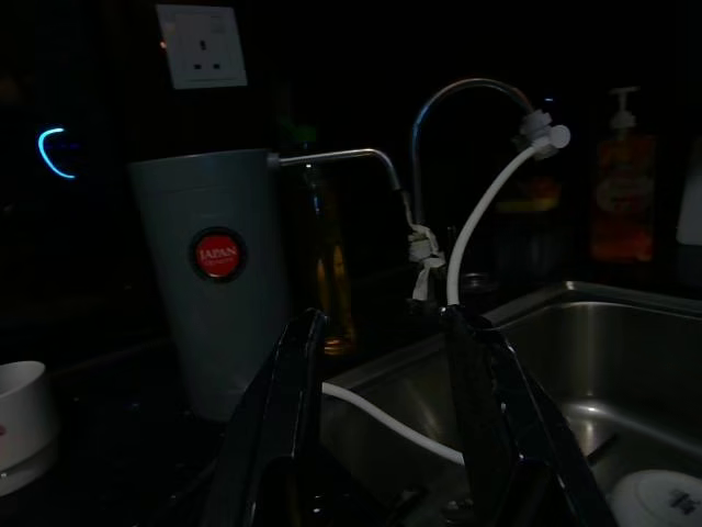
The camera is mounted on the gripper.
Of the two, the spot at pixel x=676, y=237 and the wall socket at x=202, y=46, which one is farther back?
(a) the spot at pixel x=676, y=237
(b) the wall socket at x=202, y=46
(a) the spot at pixel x=676, y=237

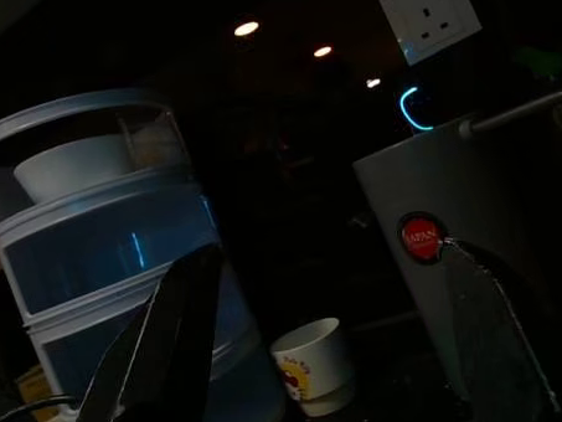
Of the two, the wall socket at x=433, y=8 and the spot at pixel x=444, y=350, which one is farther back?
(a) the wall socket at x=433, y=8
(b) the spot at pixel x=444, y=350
(a) the wall socket at x=433, y=8

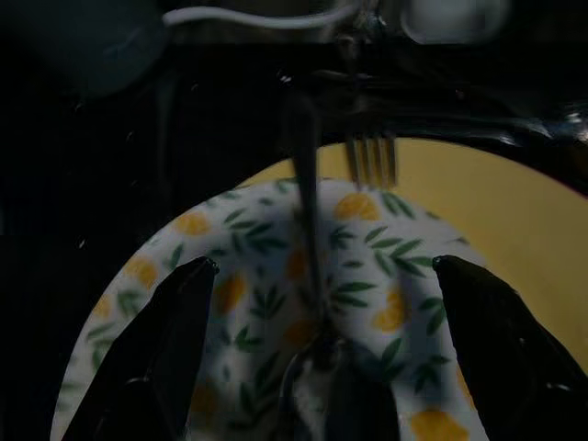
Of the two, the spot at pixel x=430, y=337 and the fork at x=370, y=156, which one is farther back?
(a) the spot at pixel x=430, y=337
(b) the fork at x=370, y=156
(b) the fork at x=370, y=156

